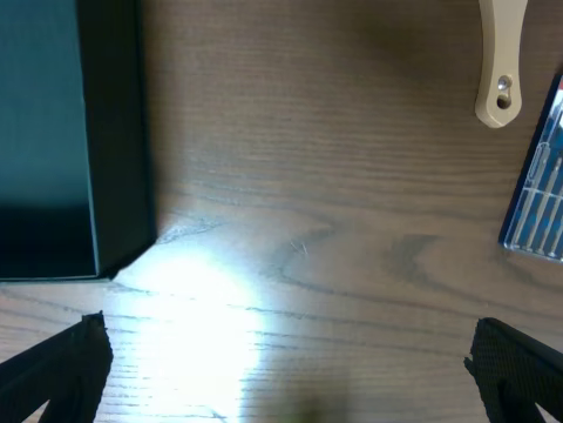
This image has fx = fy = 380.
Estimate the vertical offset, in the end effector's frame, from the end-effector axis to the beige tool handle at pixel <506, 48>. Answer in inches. Move 2.5 inches up.
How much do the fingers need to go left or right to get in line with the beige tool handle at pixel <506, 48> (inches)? Best guess: 5.7 inches right.
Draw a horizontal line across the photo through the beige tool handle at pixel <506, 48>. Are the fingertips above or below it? The fingertips appear below the beige tool handle at pixel <506, 48> in the photo.
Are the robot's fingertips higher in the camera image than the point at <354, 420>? Yes.
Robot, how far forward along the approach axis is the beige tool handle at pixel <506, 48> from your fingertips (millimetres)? Still 201 millimetres.
